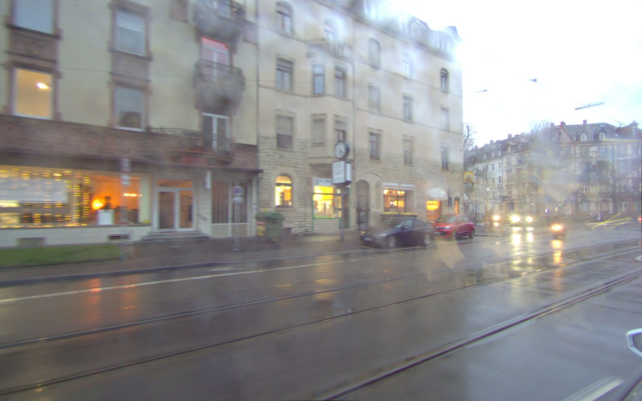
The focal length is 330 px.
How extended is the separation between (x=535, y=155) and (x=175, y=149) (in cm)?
4469

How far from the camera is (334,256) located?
864 inches

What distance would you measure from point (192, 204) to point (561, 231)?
74.3 ft

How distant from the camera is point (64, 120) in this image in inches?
554

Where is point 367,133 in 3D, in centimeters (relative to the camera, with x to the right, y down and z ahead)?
(331, -499, 2453)

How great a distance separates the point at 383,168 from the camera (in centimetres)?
2526

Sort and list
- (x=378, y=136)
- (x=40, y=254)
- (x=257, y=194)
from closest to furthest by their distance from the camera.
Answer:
(x=40, y=254) < (x=257, y=194) < (x=378, y=136)

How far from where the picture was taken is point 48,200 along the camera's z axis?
16.4 metres

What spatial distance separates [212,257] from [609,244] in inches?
1327

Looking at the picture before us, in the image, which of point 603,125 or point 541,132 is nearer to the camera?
point 541,132

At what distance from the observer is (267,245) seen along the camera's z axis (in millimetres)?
13975

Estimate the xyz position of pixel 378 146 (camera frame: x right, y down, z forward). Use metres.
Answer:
(4.17, -4.12, 25.20)

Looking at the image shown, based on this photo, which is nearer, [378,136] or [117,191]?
[117,191]

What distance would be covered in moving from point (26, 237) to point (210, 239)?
7040 mm

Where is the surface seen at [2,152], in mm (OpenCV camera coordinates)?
(-12596, -1887, 12901)

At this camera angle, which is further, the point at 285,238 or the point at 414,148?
the point at 414,148

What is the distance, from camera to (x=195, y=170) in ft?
56.4

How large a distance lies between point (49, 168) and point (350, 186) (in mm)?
16404

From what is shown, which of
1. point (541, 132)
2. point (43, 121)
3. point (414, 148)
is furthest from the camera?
point (541, 132)

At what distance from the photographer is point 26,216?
573 inches

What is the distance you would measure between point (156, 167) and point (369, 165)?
1431cm

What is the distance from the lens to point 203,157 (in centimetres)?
1660

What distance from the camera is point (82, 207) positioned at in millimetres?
14337
